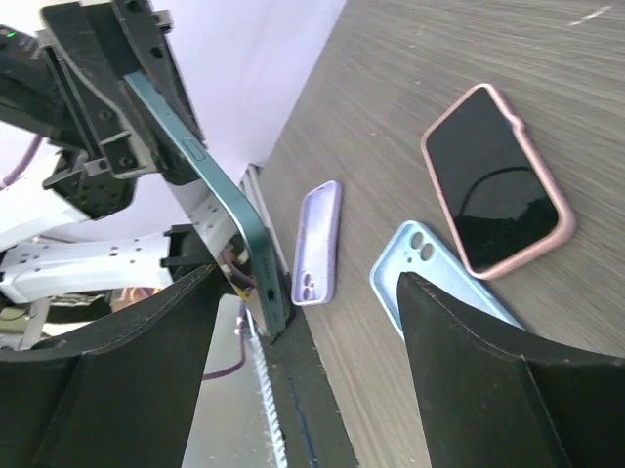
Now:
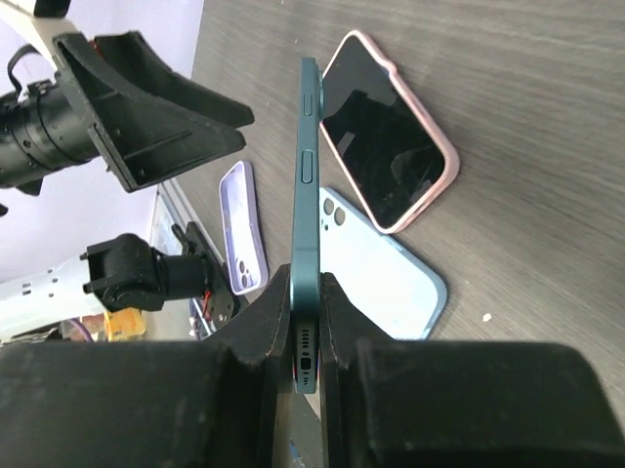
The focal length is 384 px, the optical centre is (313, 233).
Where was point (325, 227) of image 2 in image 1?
[408, 260]
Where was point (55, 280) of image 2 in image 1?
[138, 249]
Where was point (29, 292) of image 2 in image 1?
[115, 254]
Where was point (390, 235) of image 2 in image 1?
[480, 280]
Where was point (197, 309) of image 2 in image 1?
[246, 310]
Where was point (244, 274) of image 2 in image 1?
[308, 287]
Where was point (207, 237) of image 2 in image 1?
[276, 244]
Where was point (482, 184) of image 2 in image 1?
[596, 252]
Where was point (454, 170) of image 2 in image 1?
[567, 232]
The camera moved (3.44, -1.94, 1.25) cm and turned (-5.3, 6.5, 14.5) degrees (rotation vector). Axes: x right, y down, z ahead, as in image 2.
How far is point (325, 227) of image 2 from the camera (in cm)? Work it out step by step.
Match in image 1: (408, 260)
Lens distortion: small
With the camera's turn undone = (408, 260) rotated by (5.3, -6.5, -14.5) degrees = (362, 206)
Shift in x = 362 - 325 = 37 px
Pixels from centre = 362 - 313 = 49 px
Depth = (focal length * move right - pixels from centre * move ahead) / shift = (384 * 3.44 - 49 * 1.25) / 37 = (1320.96 - 61.25) / 37 = 1259.71 / 37 = 34.0 cm
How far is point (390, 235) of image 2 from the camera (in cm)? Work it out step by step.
Match in image 1: (480, 280)
Lens distortion: small
With the camera's turn undone = (480, 280) rotated by (5.3, -6.5, -14.5) degrees = (432, 207)
Shift in x = 432 - 390 = 42 px
Pixels from centre = 432 - 313 = 119 px
Depth = (focal length * move right - pixels from centre * move ahead) / shift = (384 * 3.44 - 119 * 1.25) / 42 = (1320.96 - 148.75) / 42 = 1172.21 / 42 = 27.9 cm
